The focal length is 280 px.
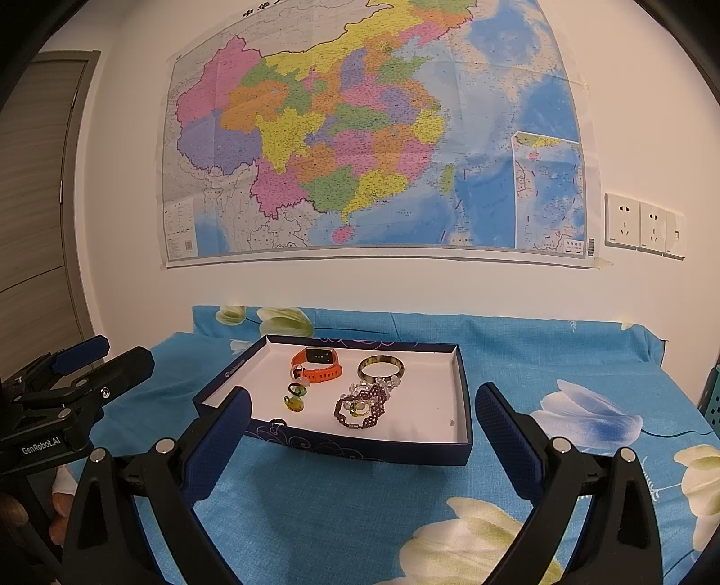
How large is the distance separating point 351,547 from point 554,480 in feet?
0.55

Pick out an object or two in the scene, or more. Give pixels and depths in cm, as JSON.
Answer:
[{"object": "dark blue box", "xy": [464, 392], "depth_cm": 27.8}]

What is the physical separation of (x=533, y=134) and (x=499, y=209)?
14.6 centimetres

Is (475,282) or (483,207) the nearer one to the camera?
(483,207)

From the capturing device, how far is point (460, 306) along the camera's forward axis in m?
0.43

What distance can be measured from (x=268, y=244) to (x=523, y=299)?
1.503 feet

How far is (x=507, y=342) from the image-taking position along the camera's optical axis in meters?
0.39

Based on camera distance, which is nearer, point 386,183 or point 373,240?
point 386,183

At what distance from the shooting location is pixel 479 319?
16.25 inches

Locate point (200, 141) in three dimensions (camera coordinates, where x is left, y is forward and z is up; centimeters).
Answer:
(35.8, 45.0, 37.8)

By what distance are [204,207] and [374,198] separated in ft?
1.23

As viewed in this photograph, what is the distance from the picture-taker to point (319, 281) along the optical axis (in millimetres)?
481

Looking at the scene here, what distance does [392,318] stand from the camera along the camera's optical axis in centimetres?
44.6

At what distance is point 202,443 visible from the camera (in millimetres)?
66

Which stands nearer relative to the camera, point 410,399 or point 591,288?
point 410,399

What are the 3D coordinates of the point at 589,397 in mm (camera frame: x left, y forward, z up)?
(-290, 249, -109)

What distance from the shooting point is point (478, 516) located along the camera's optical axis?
0.15 m

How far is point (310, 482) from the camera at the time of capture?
0.20 metres
